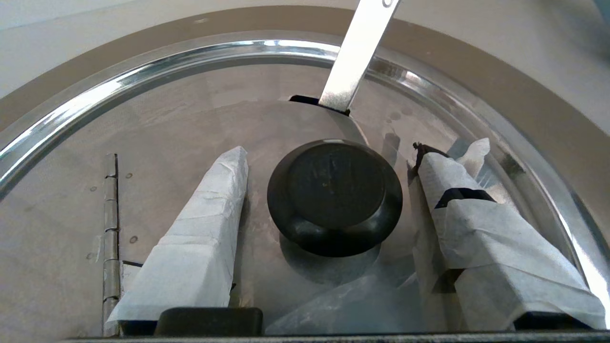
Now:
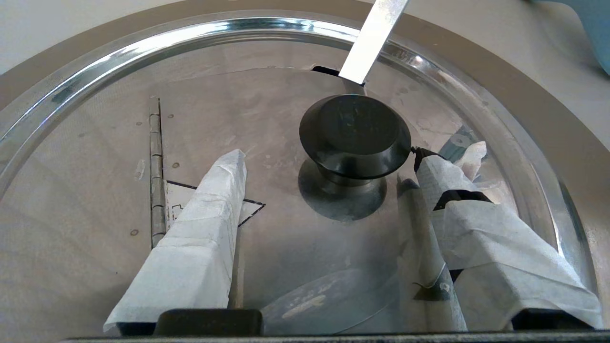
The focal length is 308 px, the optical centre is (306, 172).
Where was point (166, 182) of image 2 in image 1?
[122, 263]
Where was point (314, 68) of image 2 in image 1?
[292, 98]
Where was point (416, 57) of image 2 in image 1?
[407, 73]
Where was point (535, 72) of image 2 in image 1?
[549, 76]
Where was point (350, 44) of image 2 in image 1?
[330, 63]
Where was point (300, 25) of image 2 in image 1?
[273, 47]
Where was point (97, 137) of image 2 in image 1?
[46, 210]
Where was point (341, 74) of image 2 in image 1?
[321, 102]
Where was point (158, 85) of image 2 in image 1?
[116, 137]
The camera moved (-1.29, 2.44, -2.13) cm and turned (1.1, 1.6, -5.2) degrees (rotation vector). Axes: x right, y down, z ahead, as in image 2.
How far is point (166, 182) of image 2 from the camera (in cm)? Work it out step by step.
Same point in image 1: (122, 263)
Lens distortion: small
With the camera's turn undone = (122, 263) rotated by (-1.1, -1.6, 5.2) degrees = (101, 253)
Parallax in y = 253 - 182 = 71 px
Pixels from centre = 253 - 172 = 81 px
Depth = (focal length × move down - pixels from centre × move ahead) / parallax = (308 × 2.44 - 81 × (-2.13)) / 71 = (751.52 - (-172.53)) / 71 = 924.05 / 71 = 13.0 cm
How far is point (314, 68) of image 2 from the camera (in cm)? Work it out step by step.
Same point in image 1: (292, 98)
Lens distortion: small
With the camera's turn undone = (292, 98) rotated by (-1.1, -1.6, 5.2) degrees = (290, 103)
Parallax in y = 103 - 68 = 35 px
Pixels from centre = 103 - 172 = -69 px
Depth = (focal length × move down - pixels from centre × move ahead) / parallax = (308 × 2.44 - (-69) × (-2.13)) / 35 = (751.52 - 146.97) / 35 = 604.55 / 35 = 17.3 cm
